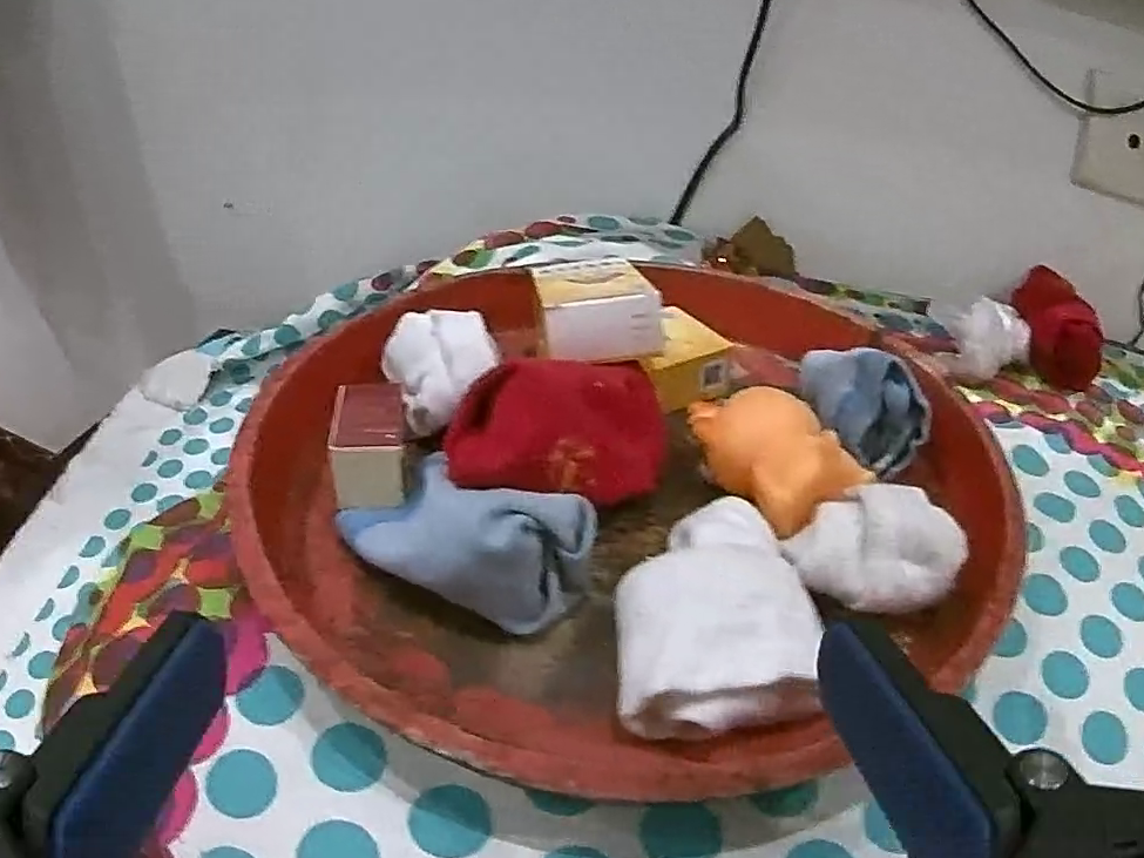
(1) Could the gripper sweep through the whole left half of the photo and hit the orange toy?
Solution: No.
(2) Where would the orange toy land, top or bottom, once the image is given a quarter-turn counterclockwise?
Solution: Top.
